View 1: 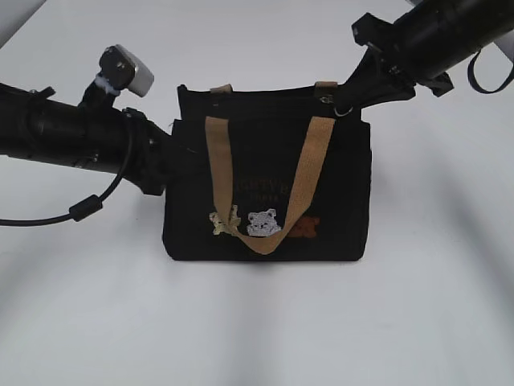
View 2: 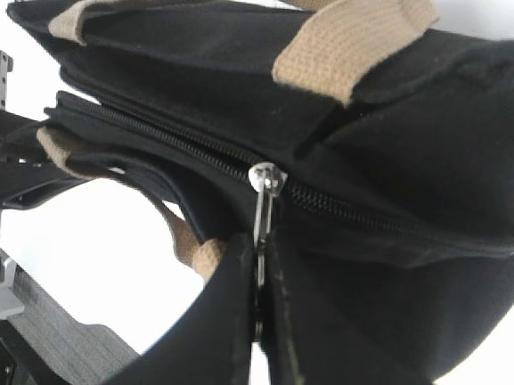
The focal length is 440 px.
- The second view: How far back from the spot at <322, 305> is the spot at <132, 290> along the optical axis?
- approx. 37.2 centimeters
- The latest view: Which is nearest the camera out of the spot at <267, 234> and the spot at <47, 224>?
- the spot at <267, 234>
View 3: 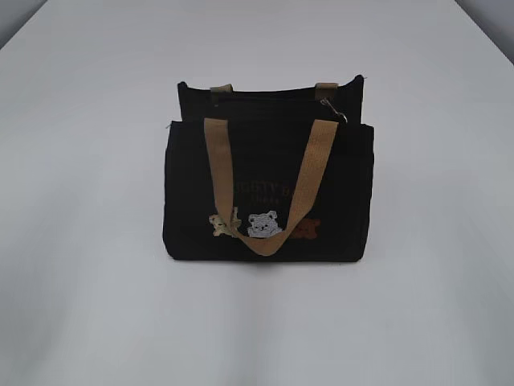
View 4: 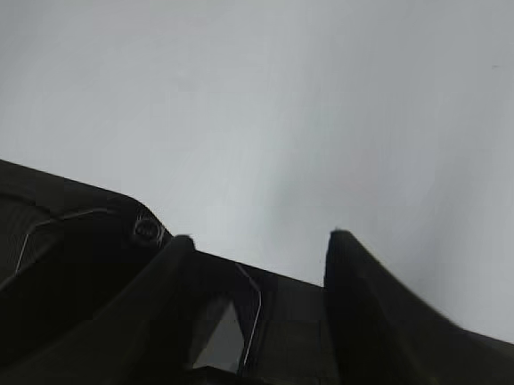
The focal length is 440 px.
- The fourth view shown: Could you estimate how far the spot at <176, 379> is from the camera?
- approx. 10.2 centimeters
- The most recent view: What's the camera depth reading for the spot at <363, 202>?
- approx. 29.7 centimeters
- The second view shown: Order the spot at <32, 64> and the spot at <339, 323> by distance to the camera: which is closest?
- the spot at <339, 323>
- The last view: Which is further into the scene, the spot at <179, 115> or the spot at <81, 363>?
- the spot at <179, 115>
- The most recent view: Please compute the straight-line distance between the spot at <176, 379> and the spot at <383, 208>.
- approx. 22.2 centimeters
